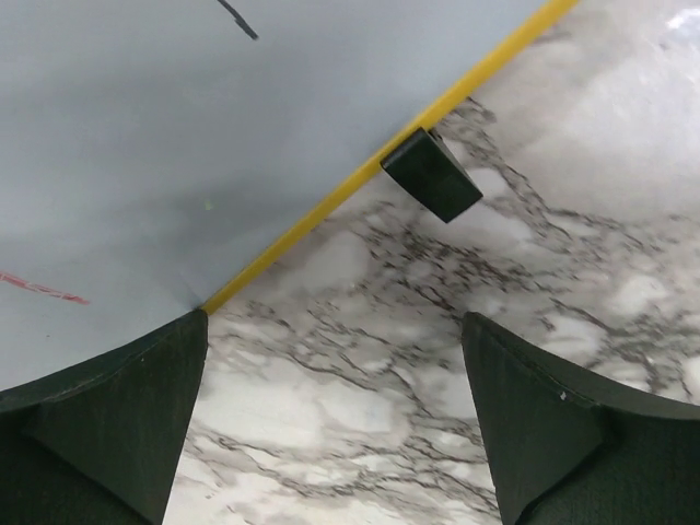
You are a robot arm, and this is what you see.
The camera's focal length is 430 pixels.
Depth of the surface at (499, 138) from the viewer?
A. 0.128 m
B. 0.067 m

A.

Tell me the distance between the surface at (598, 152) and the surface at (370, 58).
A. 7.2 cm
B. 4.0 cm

A.

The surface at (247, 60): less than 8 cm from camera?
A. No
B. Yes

A.

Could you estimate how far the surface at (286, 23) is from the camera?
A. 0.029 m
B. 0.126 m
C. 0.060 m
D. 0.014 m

B.

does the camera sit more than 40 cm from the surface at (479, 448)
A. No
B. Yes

A.

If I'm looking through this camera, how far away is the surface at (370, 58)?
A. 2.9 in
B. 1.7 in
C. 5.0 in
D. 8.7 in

C.

